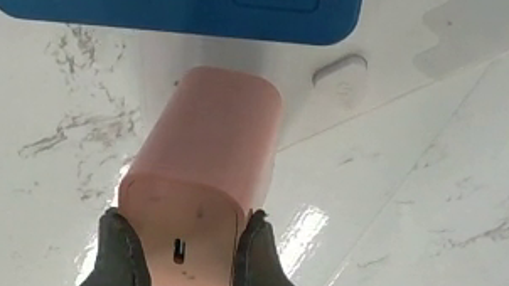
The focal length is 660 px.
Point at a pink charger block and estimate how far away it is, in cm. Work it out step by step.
Location: (198, 179)
Endpoints: (131, 167), (258, 206)
Size in pixels = √((258 - 131)² + (206 - 167)²) = 133 px
Physical size ≈ 2.7 cm
Depth = focal length × physical size / size in pixels = 660 × 2.7 / 133 = 13.4 cm
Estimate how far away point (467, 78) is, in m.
0.227
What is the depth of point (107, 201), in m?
0.250
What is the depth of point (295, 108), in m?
0.182
